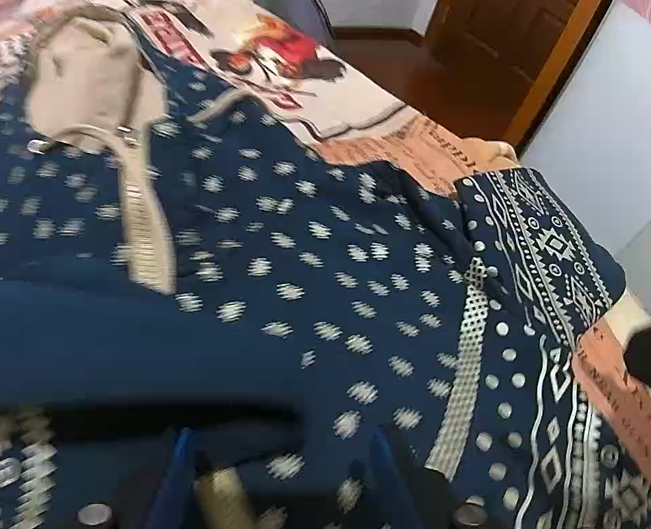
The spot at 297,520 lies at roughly 13 centimetres from the camera.
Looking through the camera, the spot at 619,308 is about 30 centimetres away.
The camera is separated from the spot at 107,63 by 23 centimetres.
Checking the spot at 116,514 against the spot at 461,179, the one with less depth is the spot at 116,514.
